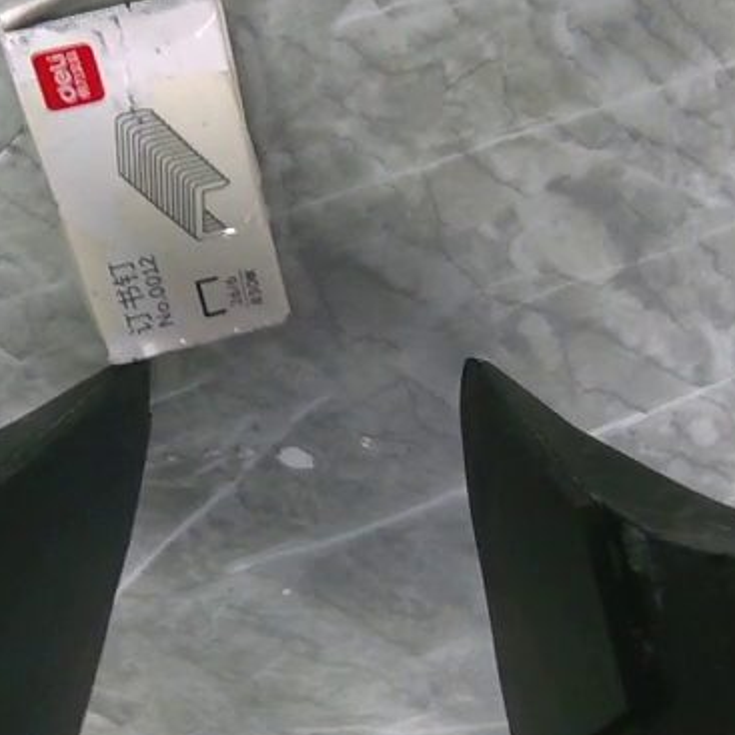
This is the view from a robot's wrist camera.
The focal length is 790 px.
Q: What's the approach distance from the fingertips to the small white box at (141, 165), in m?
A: 0.009 metres
